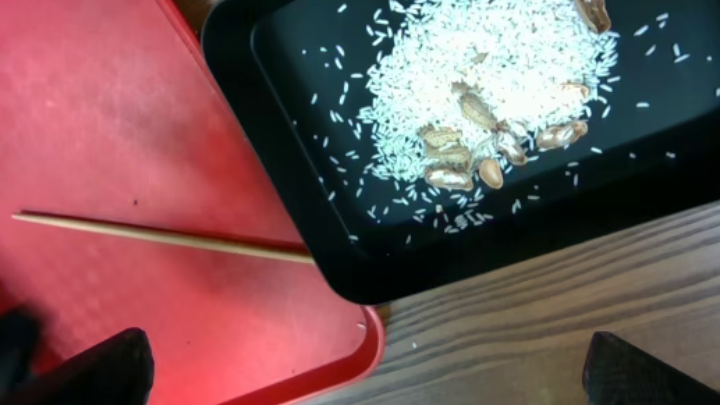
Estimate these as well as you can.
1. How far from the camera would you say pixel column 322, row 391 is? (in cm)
It's roughly 34.1 cm from the lens.
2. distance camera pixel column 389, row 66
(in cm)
Approximately 25.2 cm.
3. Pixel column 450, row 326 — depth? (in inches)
Roughly 12.5 in from the viewpoint.
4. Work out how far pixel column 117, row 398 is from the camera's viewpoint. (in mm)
Roughly 84 mm.
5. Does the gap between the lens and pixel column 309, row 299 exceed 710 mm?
no
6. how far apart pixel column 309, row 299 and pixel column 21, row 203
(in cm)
Straight line: 22.8 cm.
